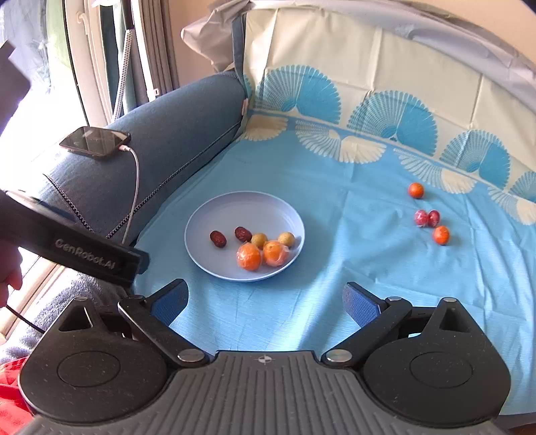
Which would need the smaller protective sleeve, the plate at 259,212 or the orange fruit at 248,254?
the orange fruit
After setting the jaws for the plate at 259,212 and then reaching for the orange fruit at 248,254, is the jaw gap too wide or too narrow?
too wide
